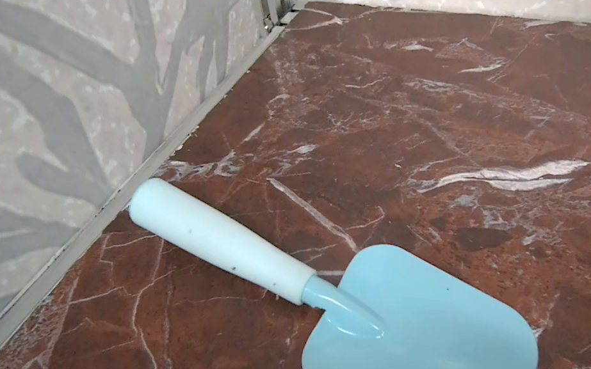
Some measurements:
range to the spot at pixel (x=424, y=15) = 39.0 cm
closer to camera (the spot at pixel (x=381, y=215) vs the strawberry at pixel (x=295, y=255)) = not found
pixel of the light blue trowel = (x=420, y=339)
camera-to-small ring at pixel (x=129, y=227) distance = small ring not visible
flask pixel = flask not visible
